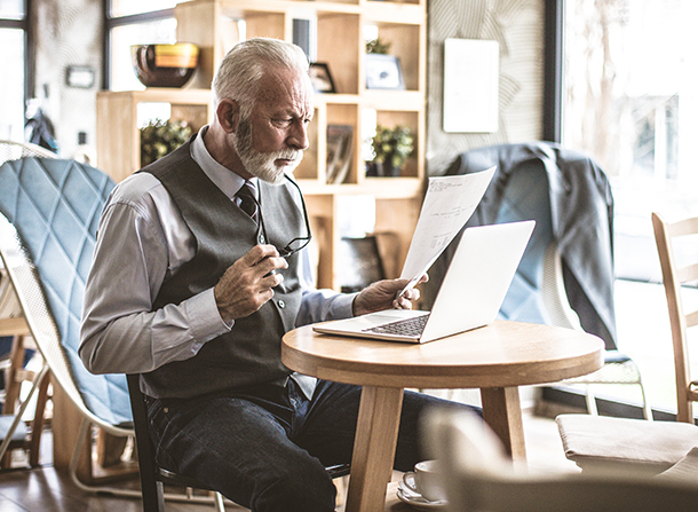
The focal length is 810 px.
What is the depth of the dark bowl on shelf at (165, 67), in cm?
285.7
